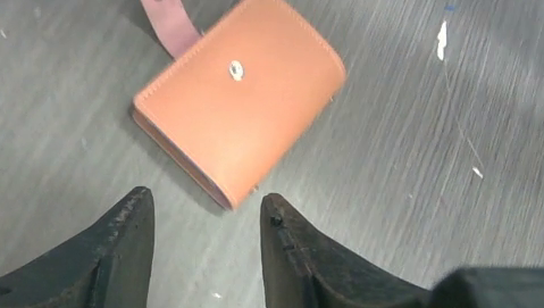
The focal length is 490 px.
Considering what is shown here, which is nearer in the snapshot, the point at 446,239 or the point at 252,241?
the point at 252,241

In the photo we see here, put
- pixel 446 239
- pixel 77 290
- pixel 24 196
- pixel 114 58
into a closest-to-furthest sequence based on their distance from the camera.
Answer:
1. pixel 77 290
2. pixel 24 196
3. pixel 114 58
4. pixel 446 239

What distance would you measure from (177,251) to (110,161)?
0.058m

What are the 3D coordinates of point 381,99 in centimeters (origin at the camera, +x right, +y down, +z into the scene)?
(6.7, -3.4, 31.6)

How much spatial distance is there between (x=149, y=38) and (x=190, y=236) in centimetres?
11.3

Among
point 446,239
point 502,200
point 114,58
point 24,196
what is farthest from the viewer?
point 502,200

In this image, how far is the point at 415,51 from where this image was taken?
1.096 ft

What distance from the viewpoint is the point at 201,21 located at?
28.3cm

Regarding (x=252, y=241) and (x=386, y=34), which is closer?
(x=252, y=241)

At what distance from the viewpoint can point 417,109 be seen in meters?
0.324

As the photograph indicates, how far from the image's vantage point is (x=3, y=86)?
9.24 inches

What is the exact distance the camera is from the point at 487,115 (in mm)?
344

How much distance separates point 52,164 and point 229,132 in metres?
0.091

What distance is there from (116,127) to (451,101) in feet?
0.710

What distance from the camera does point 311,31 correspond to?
279mm

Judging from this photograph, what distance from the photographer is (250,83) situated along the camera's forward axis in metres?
0.260

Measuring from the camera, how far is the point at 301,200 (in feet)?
0.924

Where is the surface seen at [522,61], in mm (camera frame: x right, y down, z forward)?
(176, -65, 367)

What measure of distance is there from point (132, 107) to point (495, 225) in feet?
0.772

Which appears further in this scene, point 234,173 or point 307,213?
point 307,213

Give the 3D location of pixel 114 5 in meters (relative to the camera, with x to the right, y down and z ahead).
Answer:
(-0.089, -0.084, 0.266)

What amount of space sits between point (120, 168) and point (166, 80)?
0.052 m

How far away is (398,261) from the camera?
295 millimetres
